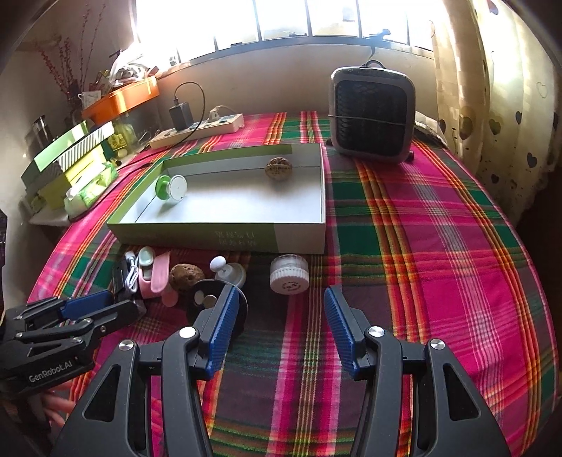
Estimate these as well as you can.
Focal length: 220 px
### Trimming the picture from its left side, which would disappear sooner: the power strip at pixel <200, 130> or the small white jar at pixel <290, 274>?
The power strip

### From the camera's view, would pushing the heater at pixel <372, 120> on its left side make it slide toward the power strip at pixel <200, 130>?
No

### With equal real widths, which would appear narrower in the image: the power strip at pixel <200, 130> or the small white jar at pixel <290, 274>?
The power strip

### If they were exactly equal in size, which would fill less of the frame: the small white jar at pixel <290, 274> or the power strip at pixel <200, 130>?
The power strip

